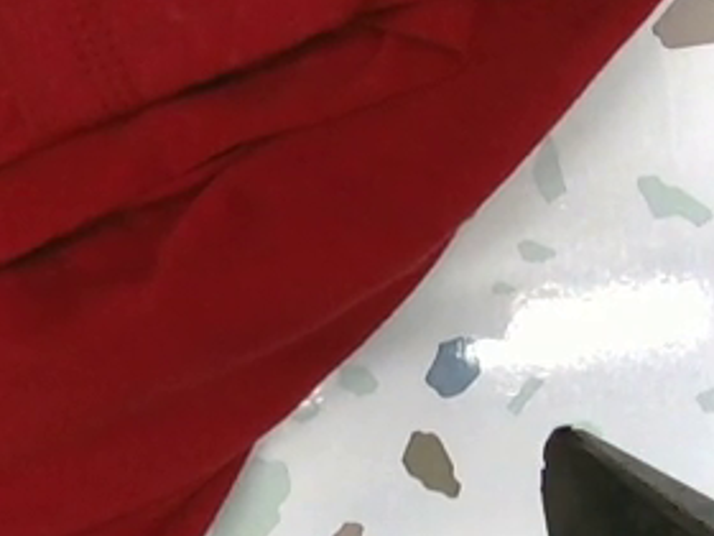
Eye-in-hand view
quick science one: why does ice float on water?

Water expands as it freezes, so ice is less dense than liquid water.

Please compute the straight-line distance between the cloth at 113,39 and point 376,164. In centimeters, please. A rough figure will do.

~6 cm

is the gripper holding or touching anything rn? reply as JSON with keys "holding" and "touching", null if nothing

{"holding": null, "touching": null}

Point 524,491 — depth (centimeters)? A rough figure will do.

~25 cm

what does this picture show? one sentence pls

A close-up of folded red fabric on a shiny white speckled surface, with a dark gripper-like tip in the bottom right corner.

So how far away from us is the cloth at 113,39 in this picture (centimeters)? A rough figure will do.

~20 cm

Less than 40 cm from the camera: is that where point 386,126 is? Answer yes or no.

yes

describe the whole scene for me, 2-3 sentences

A red piece of fabric with several folds covers the left and upper part of the view, its edge running diagonally. It lies on a glossy white surface with a terrazzo-like pattern of green, blue and brown patches, with a bright light reflection on the right. A dark finger-like part, probably the gripper's, pokes in at the bottom right corner.

